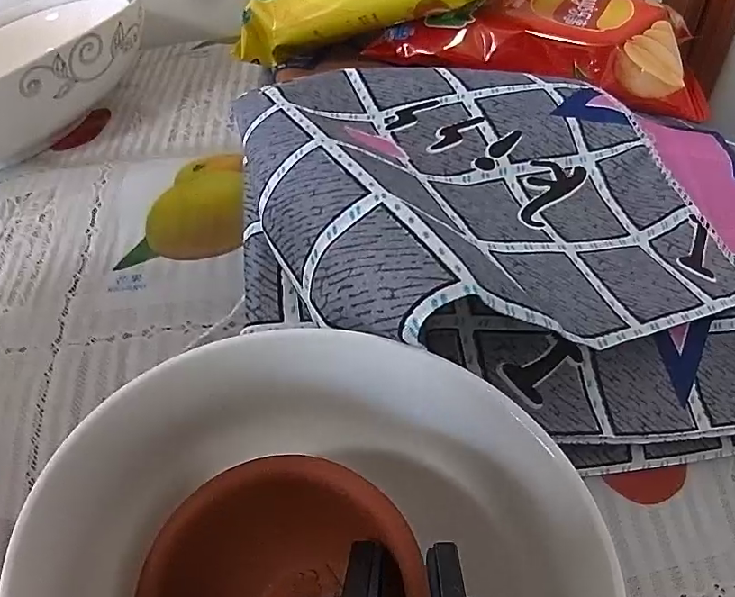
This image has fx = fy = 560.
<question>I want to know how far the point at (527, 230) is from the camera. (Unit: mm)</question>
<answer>I'd estimate 187 mm.</answer>
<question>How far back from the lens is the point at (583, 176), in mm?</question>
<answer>The camera is 215 mm from the point at (583, 176).</answer>
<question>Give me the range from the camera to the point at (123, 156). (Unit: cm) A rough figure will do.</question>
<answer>I'd say 28 cm.</answer>
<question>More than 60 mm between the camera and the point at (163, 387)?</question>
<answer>yes</answer>
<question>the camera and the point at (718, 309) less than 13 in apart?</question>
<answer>yes</answer>
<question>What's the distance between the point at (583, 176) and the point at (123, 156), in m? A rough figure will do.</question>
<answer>About 0.23 m.</answer>
